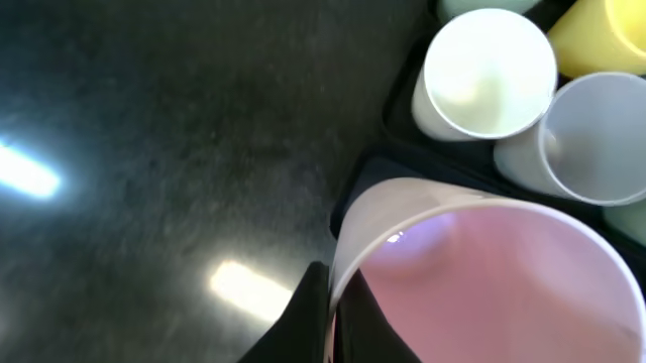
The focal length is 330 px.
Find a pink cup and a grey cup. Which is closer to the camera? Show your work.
Pink cup: pixel (485, 282), depth ≈ 13.2 cm
Grey cup: pixel (596, 141), depth ≈ 21.5 cm
Comparison: 13.2 < 21.5
Closer: pink cup
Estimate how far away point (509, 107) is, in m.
0.204
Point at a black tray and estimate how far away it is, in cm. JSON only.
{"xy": [372, 173], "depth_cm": 27.3}
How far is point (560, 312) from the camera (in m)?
0.101
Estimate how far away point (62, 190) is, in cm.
28.4
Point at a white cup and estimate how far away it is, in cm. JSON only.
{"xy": [489, 70], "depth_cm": 21.0}
